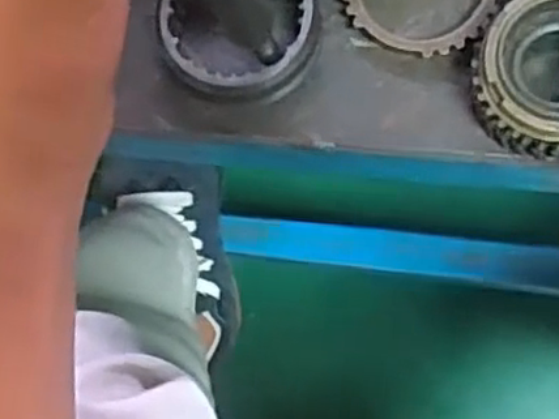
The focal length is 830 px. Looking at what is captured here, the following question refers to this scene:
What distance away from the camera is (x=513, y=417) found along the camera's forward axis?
101.4 cm

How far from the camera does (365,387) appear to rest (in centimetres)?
106.1

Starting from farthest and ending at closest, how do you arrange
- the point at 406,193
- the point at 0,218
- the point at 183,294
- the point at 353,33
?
the point at 406,193, the point at 183,294, the point at 353,33, the point at 0,218

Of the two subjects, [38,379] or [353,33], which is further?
[353,33]

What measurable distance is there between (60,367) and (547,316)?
84.6 cm

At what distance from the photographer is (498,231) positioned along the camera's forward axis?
838 mm

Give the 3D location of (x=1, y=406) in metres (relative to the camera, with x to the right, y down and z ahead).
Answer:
(-0.081, 0.058, 0.238)

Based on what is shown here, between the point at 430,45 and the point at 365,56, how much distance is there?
1.15 inches

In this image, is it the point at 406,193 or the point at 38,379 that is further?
the point at 406,193

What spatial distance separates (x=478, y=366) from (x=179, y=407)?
0.74 metres

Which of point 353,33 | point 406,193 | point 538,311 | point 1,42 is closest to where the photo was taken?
point 1,42

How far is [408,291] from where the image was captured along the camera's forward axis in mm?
1052

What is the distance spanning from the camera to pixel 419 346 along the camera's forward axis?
1.05 metres

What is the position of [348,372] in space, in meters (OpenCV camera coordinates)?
(0.089, 0.212, 1.063)

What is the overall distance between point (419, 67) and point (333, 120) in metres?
0.04

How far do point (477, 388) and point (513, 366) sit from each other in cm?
5.3

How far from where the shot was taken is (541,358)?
1.01 metres

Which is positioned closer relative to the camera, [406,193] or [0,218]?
[0,218]

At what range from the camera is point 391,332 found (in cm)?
105.5

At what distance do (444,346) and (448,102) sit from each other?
2.372 feet

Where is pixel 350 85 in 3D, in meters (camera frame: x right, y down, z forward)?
(0.031, -0.054, 0.373)

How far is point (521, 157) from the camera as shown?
0.35m

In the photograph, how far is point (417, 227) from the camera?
88.4 centimetres
